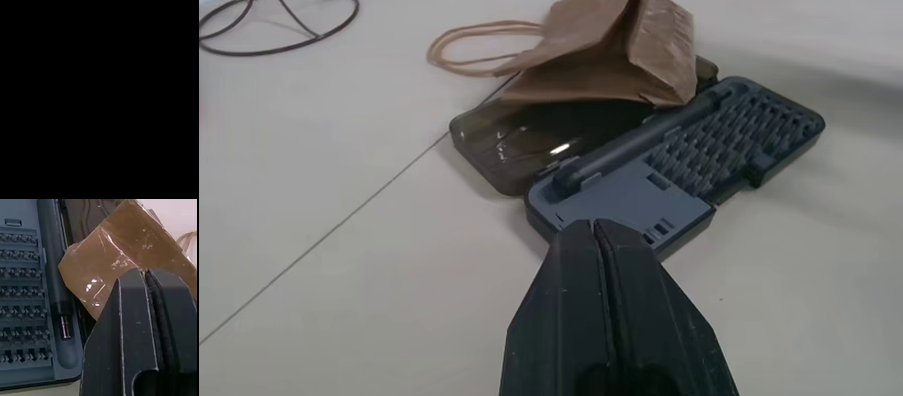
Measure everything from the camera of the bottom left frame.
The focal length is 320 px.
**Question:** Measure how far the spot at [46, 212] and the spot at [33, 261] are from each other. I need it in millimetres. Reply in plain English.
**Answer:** The distance from the spot at [46, 212] to the spot at [33, 261] is 50 mm.

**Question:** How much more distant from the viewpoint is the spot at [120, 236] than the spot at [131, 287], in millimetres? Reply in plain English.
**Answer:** Depth-wise, the spot at [120, 236] exceeds the spot at [131, 287] by 105 mm.

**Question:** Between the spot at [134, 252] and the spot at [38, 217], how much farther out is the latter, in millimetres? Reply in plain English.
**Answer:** Along the depth axis, the spot at [38, 217] lies beyond the spot at [134, 252] by 91 mm.

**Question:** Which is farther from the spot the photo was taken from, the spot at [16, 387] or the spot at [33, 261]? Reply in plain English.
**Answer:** From the camera's viewpoint, the farther of the spot at [16, 387] and the spot at [33, 261] is the spot at [33, 261].

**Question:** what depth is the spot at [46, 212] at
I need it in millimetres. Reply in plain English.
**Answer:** The distance from the camera to the spot at [46, 212] is 267 mm.

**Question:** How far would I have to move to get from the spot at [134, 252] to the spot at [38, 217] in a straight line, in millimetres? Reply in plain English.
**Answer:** The actual distance between the spot at [134, 252] and the spot at [38, 217] is close to 124 mm.

